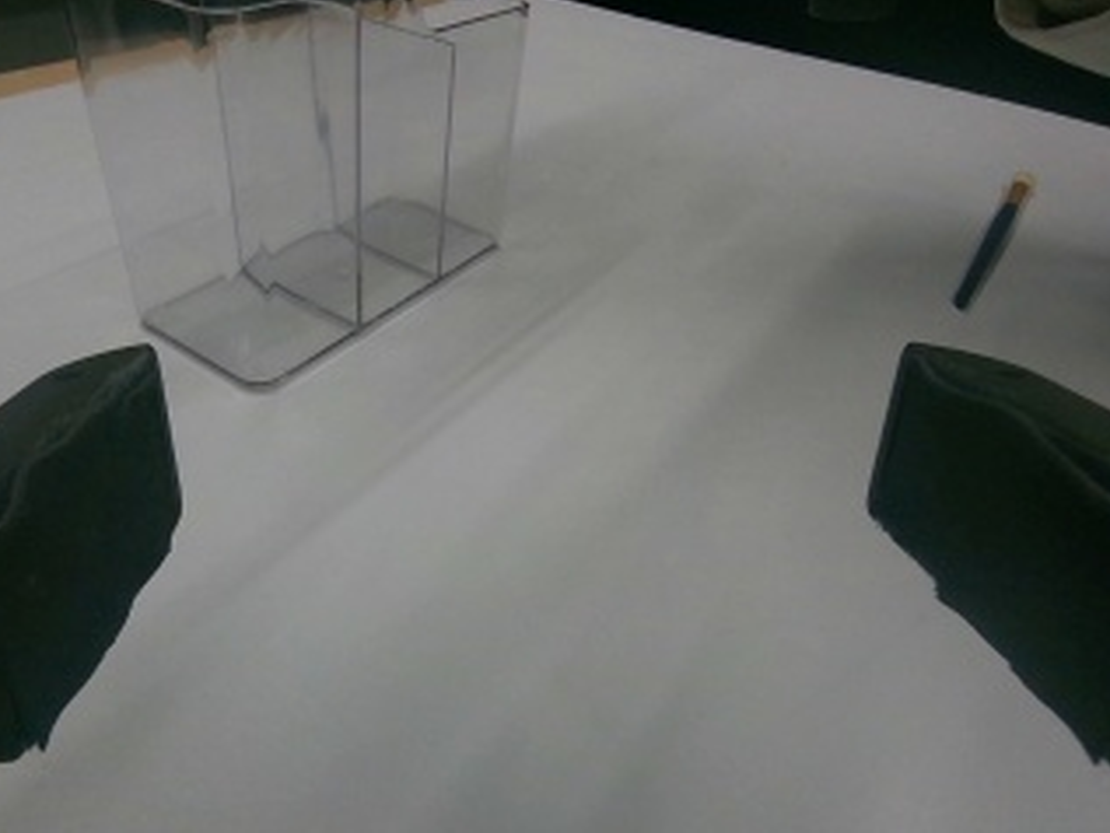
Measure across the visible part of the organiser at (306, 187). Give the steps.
True span ≈ 13.6 cm
Edges: (106, 190), (505, 190)
Span in the image = 505 - 106 = 399 px
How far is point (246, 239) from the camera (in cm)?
19.6
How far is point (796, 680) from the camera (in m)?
0.164
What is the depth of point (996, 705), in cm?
16.3
